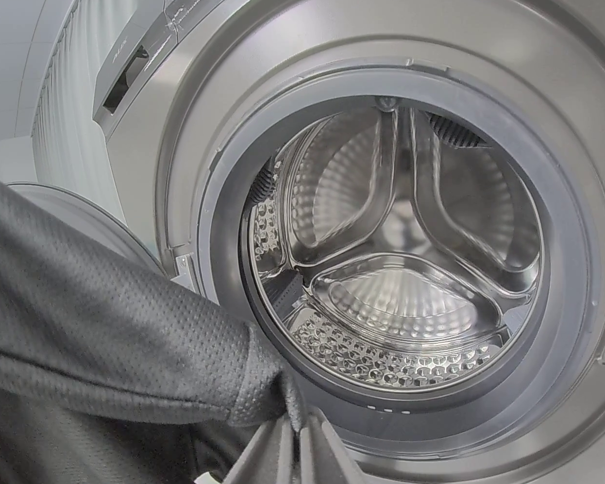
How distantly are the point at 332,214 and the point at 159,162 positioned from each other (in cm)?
33.6

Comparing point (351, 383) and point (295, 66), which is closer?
point (295, 66)

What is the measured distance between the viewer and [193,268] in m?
0.273

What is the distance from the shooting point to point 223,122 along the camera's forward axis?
197mm

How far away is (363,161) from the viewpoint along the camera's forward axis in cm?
44.1

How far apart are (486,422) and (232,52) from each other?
13.78 inches

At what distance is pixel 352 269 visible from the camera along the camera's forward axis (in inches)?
19.59

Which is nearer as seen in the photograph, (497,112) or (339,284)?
(497,112)

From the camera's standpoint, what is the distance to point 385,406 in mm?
248

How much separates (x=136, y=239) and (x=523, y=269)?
57.1 cm

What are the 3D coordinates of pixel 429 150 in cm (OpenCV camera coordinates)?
(20.3, -15.1, 37.5)

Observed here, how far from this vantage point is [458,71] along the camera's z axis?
0.109m

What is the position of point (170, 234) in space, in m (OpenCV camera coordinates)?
(-0.157, -0.012, 0.278)

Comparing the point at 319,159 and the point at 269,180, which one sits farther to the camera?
the point at 319,159

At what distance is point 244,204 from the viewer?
26.4cm

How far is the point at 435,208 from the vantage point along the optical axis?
0.386m

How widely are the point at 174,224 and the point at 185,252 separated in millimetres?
35

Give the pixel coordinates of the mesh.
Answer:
[35,308]
